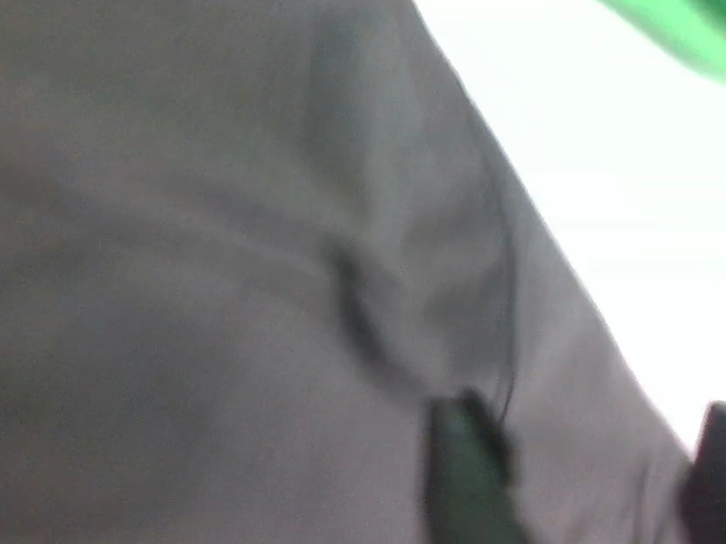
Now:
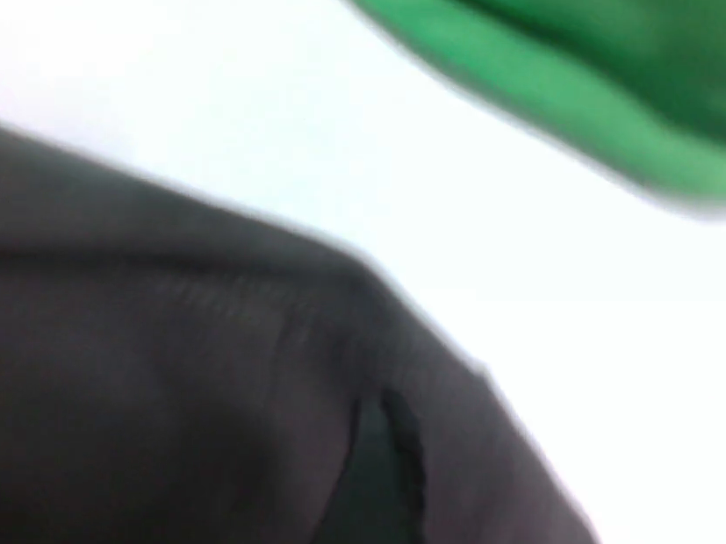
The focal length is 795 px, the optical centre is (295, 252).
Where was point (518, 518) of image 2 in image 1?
[552, 279]
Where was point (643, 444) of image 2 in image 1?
[662, 246]
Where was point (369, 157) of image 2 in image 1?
out of view
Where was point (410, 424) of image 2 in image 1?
on the gripper
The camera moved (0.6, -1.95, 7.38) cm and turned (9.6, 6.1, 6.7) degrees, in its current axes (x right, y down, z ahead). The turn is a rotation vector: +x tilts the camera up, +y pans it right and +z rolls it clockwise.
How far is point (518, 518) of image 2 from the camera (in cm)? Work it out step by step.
In image 1: (552, 279)
Lens distortion: small
With the camera's turn undone = (552, 279) rotated by (-9.6, -6.1, -6.7) degrees = (474, 386)
Disparity in y = 386 - 518 = -132 px
Pixels from centre = 386 - 252 = 134 px
Depth = (focal length × move down - pixels from centre × move ahead) / disparity = (795 × (-1.95) - 134 × 7.38) / (-132) = (-1550.25 - 988.92) / (-132) = -2539.17 / (-132) = 19.2 cm
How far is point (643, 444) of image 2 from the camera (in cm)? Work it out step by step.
In image 1: (662, 246)
Lens distortion: small
With the camera's turn undone = (662, 246) rotated by (-9.6, -6.1, -6.7) degrees = (571, 341)
Disparity in y = 341 - 444 = -103 px
Pixels from centre = 341 - 252 = 89 px
Depth = (focal length × move down - pixels from centre × move ahead) / disparity = (795 × (-1.95) - 89 × 7.38) / (-103) = (-1550.25 - 656.82) / (-103) = -2207.07 / (-103) = 21.4 cm
